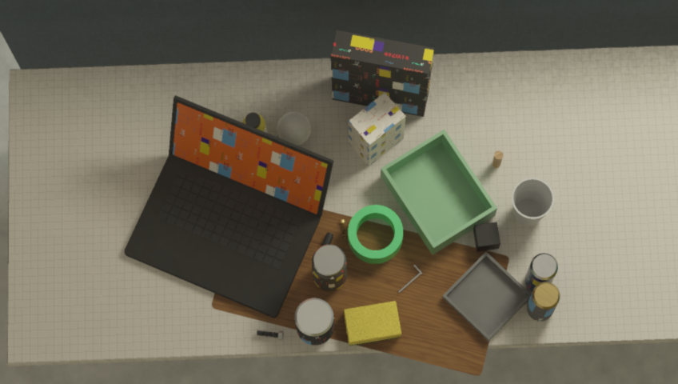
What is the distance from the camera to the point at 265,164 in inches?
150.12

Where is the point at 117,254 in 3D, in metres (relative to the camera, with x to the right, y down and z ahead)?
(-0.438, 0.124, 3.889)

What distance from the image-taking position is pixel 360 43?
369.7cm

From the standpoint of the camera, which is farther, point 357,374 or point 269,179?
point 357,374

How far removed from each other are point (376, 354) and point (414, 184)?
87.8cm

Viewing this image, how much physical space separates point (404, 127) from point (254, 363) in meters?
1.04

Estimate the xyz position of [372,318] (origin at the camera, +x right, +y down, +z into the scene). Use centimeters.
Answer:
(6.6, 24.5, 381.9)

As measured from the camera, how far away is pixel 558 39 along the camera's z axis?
4.13 metres

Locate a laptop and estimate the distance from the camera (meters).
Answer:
[231,209], 3.898 meters

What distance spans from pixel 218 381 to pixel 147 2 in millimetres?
1186

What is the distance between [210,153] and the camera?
3.86 meters

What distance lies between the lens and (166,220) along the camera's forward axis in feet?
12.77

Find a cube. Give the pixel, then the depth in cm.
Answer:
(486, 237), 384.5 cm

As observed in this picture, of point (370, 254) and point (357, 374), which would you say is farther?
point (357, 374)

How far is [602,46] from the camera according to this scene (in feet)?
13.75

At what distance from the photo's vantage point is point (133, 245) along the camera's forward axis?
12.734ft

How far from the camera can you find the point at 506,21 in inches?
157.81

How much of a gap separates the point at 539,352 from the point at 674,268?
34.27 inches
